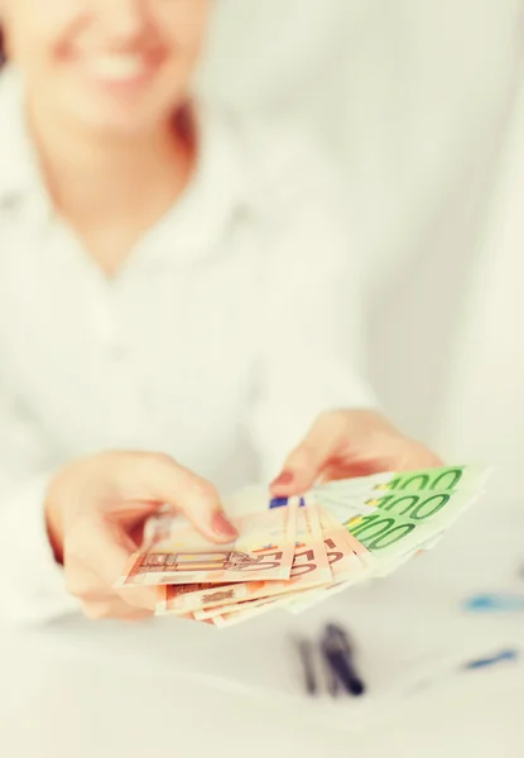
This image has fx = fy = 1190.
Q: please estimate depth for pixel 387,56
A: Approx. 1183 mm
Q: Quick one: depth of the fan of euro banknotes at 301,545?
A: Approx. 806 mm
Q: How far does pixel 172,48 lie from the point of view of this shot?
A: Approx. 1021 mm
